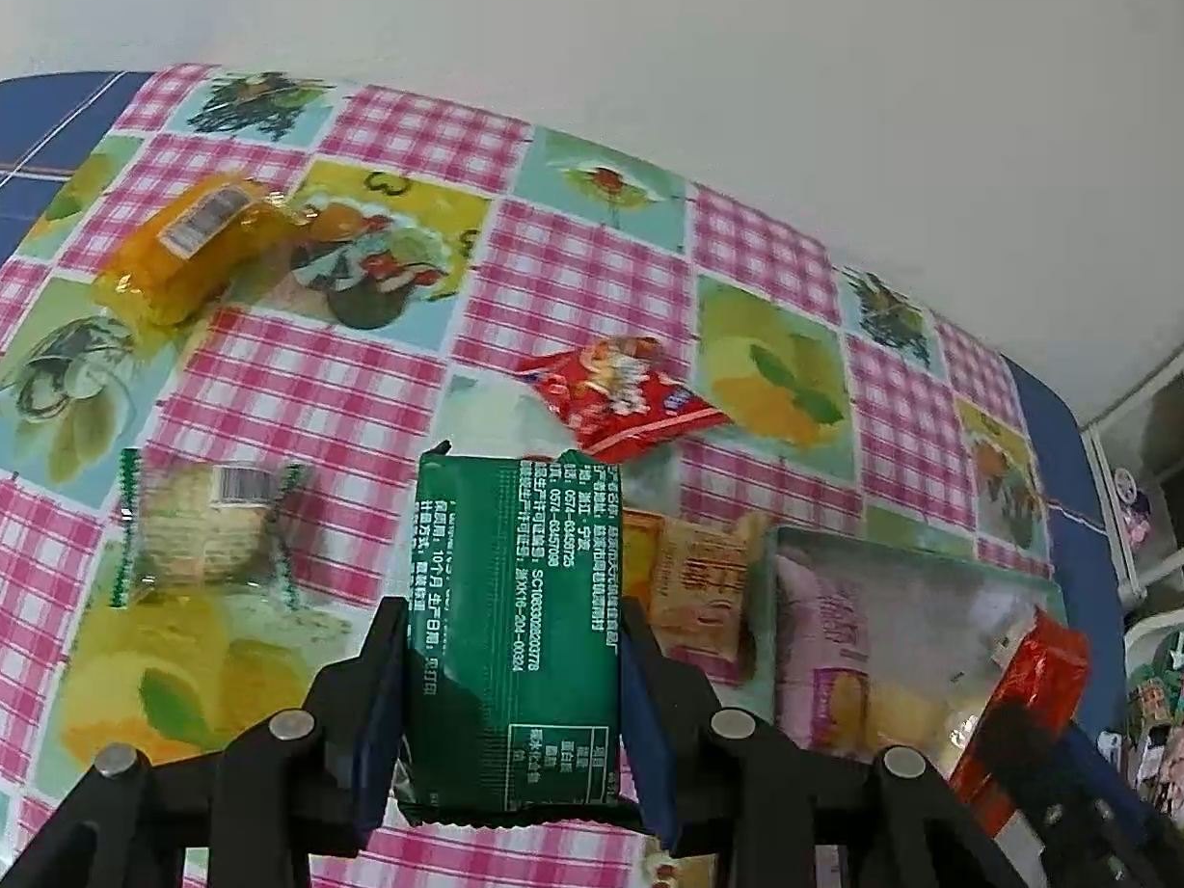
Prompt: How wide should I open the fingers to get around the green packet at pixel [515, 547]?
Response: 1.5 inches.

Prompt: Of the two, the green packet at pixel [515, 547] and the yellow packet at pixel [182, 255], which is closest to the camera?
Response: The green packet.

